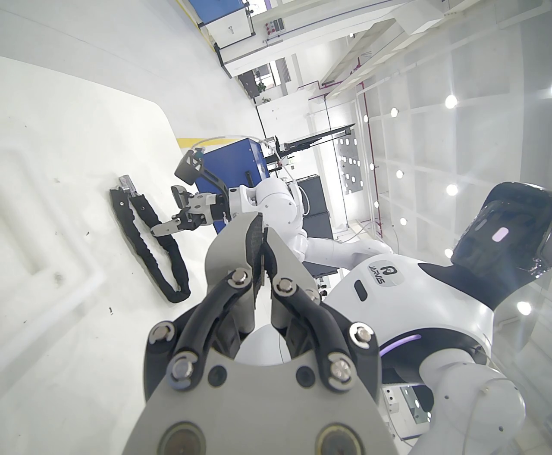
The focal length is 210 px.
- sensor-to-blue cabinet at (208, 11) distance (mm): 3345
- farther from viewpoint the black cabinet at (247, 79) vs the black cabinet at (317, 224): black cabinet at (247, 79)
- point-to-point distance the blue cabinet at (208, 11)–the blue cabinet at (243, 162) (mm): 4388
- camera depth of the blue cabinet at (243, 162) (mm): 916
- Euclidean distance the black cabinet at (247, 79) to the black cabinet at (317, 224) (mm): 4847
